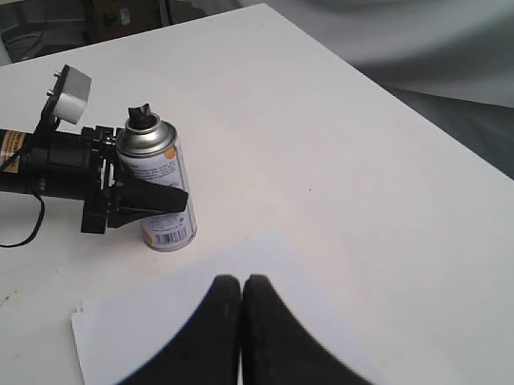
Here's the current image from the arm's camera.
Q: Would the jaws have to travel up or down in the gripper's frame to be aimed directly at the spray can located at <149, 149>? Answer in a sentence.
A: To aim directly at the spray can located at <149, 149>, the end effector must shift, in its own frame, down.
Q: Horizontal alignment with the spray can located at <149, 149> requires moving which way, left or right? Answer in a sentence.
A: With the gripper as reference, the spray can located at <149, 149> sits to the left.
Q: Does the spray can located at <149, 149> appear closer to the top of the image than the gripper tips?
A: Yes.
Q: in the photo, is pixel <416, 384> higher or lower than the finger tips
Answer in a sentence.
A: Pixel <416, 384> is lower in the photo.
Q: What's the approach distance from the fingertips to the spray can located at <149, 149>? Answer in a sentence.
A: To be level with the spray can located at <149, 149>, the gripper must still advance 12.4 in.
